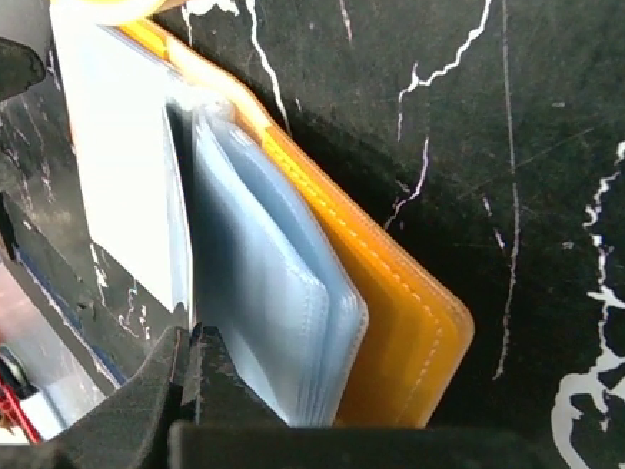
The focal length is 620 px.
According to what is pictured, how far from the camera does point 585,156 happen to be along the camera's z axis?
91 millimetres

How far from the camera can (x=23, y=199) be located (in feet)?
1.130

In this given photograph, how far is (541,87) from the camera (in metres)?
0.091

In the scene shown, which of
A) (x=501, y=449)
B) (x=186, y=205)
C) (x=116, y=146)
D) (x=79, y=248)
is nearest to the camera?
(x=501, y=449)

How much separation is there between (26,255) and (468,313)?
1.266 feet

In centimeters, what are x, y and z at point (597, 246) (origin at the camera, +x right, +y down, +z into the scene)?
(4.0, 0.2, 9.5)

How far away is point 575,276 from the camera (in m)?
0.100

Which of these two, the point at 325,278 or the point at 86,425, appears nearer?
the point at 86,425

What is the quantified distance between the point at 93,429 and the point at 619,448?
8.5 centimetres

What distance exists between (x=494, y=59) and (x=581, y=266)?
0.109ft

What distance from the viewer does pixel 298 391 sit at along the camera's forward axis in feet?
0.407

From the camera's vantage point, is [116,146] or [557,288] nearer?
[557,288]

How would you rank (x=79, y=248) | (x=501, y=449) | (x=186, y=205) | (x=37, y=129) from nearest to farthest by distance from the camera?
1. (x=501, y=449)
2. (x=186, y=205)
3. (x=37, y=129)
4. (x=79, y=248)

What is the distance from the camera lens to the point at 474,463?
34mm

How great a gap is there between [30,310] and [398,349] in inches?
18.14

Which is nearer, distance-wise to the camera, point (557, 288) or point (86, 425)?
point (86, 425)

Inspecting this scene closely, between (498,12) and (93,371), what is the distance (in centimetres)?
36.3

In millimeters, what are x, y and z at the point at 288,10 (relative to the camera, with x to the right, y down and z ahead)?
(-5, -42, 120)

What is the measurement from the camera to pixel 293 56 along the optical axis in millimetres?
124

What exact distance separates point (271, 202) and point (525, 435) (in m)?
0.066

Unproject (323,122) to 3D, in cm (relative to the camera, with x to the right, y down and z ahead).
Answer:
(0.2, -2.2, 12.6)

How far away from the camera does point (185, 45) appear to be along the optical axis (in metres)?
0.148

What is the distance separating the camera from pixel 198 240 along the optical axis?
14.9cm
